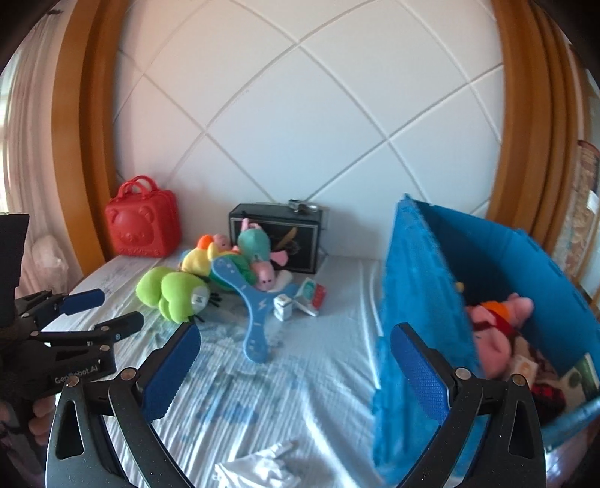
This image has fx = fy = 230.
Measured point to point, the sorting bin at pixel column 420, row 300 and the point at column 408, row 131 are 605mm apart.
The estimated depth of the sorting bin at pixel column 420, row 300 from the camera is 228mm.
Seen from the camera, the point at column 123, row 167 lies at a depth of 722mm.
